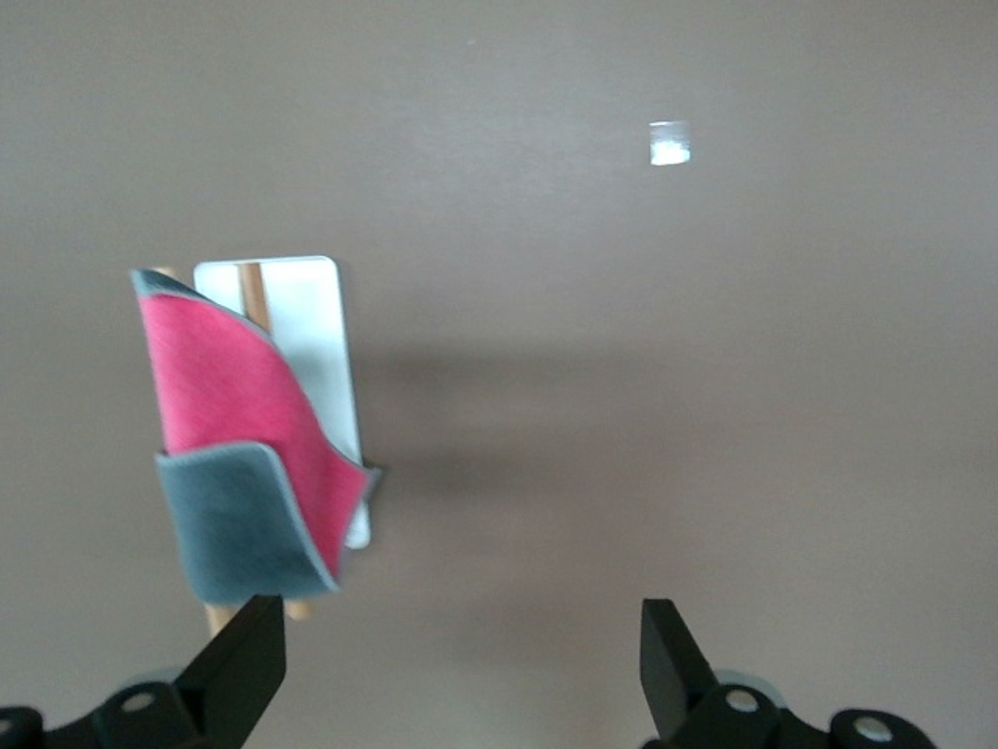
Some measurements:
> If you swept your gaze across the photo from one side edge to the other, which edge, left or right, should you start from to reach the white tray at pixel (320, 334) as early as possible?
left
> Sliding the cloth at pixel (242, 453) straight sideways out of the frame, which way is the shorter trip, right or left?
left
